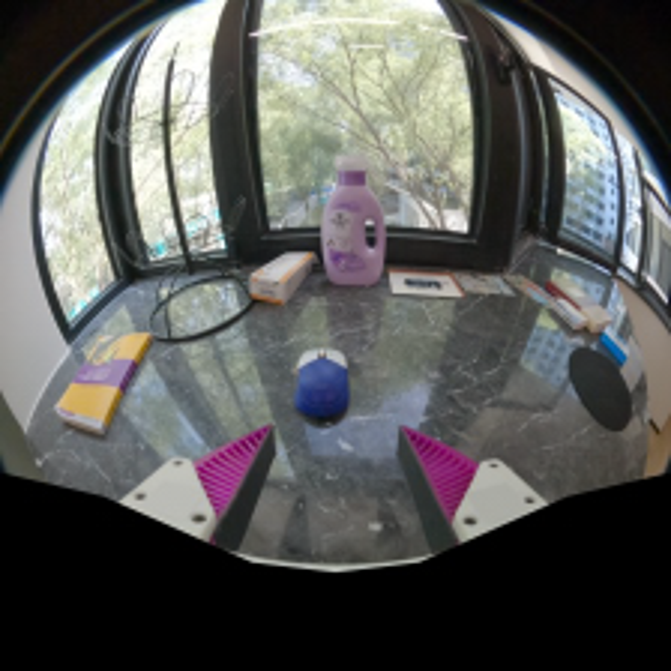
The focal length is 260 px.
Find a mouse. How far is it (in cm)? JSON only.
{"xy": [322, 384], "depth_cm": 28.4}
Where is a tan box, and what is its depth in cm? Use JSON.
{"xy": [277, 283], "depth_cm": 47.2}
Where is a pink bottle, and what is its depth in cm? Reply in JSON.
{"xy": [348, 256], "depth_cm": 50.5}
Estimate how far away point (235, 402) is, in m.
0.311
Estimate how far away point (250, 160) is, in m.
0.473
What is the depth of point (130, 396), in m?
0.308
